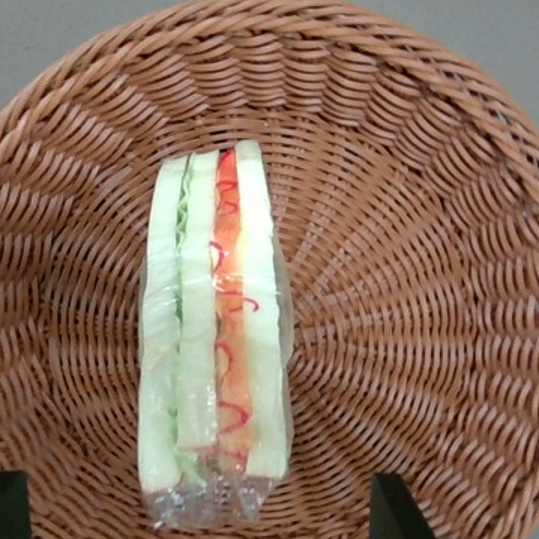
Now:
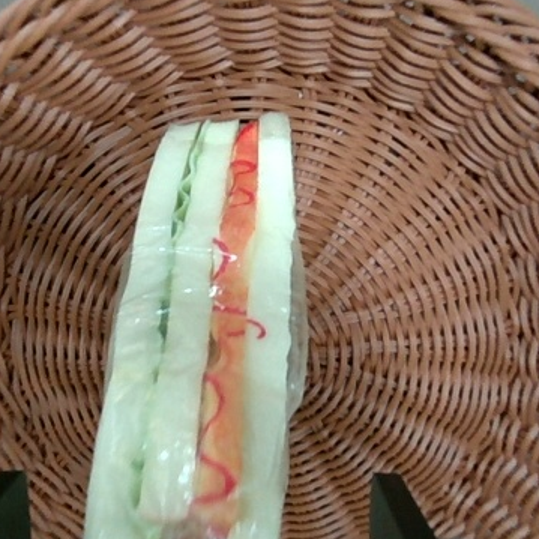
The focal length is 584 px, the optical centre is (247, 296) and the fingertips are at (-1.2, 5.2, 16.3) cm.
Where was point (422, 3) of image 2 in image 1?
[349, 43]
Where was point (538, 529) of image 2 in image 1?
[510, 457]
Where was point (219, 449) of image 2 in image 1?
[233, 393]
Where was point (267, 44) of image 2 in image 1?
[234, 87]
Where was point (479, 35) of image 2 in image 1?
[397, 62]
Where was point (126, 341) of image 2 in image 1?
[152, 325]
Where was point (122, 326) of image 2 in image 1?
[147, 315]
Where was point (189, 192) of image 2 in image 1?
[186, 210]
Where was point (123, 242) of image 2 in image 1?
[135, 260]
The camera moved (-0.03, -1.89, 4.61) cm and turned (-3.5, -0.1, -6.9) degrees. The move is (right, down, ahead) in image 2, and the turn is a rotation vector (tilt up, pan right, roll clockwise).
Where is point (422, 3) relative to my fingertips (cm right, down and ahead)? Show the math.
In image 1: (349, 43)
Lens distortion: small
Corrected for the turn = (349, 43) rotated by (3.5, 0.1, 6.9) degrees = (386, 14)
Parallax in x = 386 - 422 = -36 px
Pixels from centre = 386 - 247 = 139 px
Depth = (focal length * move right - pixels from centre * move ahead) / parallax = (584 * (-0.03) - 139 * 4.61) / (-36) = (-17.52 - 640.79) / (-36) = -658.31 / (-36) = 18.3 cm
Right of the camera = (x - centre x) * depth / focal length = (422 - 247) * 18.3 / 584 = 5.5 cm
Down from the camera = (y - centre y) * depth / focal length = (3 - 296) * 18.3 / 584 = -9.2 cm
Offset = (right, down, depth) - fingertips = (5.5, -9.2, 18.3) - (-1.2, 5.2, 16.3) = (6.7, -14.4, 2.0) cm
Would closing now pinch that exact spot? no
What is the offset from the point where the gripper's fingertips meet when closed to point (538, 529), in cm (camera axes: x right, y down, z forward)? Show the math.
In image 1: (510, 457)
Lens distortion: small
Corrected for the turn = (510, 457) rotated by (3.5, 0.1, 6.9) degrees = (488, 449)
Parallax in y = 449 - 529 = -80 px
Pixels from centre = 449 - 296 = 153 px
Depth = (focal length * move down - pixels from centre * move ahead) / parallax = (584 * (-1.89) - 153 * 4.61) / (-80) = (-1103.76 - 705.33) / (-80) = -1809.09 / (-80) = 22.6 cm
Right of the camera: about 11.4 cm
Down from the camera: about 9.1 cm
Offset = (right, down, depth) - fingertips = (11.4, 9.1, 22.6) - (-1.2, 5.2, 16.3) = (12.6, 3.9, 6.3) cm
Would closing now pinch that exact spot? no
